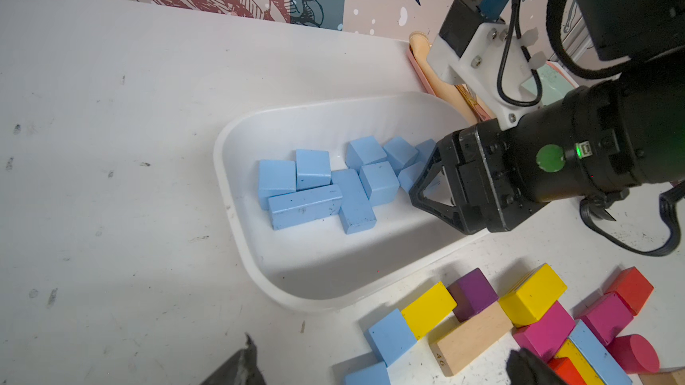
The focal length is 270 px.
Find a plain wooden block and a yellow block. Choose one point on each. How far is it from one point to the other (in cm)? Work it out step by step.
Plain wooden block: at (466, 342), depth ~ 21.8 cm
Yellow block: at (431, 307), depth ~ 22.7 cm
Gap in the image plane ~ 3.5 cm
Depth gap = 22.7 - 21.8 = 0.9 cm
Straight-line distance = sqrt(gap in the image plane**2 + depth gap**2) = sqrt(3.5**2 + 0.9**2) = 3.6 cm
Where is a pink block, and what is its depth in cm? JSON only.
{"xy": [540, 337], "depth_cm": 23.9}
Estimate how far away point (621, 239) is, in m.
0.368
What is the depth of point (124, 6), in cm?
33.2
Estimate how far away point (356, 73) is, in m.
0.397
